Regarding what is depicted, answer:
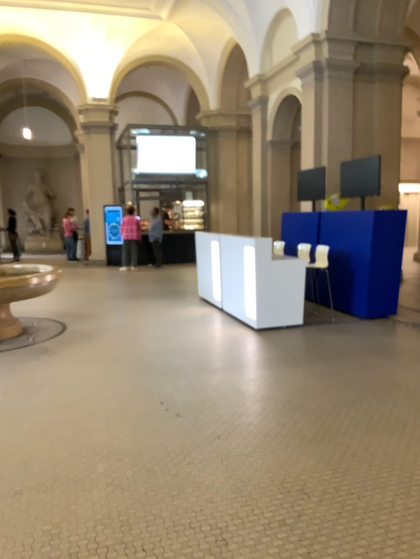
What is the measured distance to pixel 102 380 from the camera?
418 cm

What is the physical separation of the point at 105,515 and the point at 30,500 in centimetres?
44

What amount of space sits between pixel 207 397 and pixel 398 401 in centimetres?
145

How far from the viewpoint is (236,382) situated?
13.3 feet

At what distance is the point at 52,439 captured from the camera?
122 inches

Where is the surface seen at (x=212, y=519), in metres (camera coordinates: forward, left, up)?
(2.24, -0.01, -1.15)

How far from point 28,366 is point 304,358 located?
269 centimetres

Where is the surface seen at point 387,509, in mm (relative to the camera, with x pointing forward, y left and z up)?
(2301, -860, -1128)

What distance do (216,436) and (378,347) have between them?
8.18 ft

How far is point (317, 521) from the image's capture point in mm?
2205

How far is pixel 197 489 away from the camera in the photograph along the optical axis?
249 centimetres

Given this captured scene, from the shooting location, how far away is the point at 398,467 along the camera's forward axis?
266cm

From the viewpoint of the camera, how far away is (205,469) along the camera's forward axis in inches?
106

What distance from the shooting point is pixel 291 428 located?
3.17 m

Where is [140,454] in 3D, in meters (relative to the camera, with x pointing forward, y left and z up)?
(2.88, 0.43, -1.08)

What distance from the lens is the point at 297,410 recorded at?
3.44 m
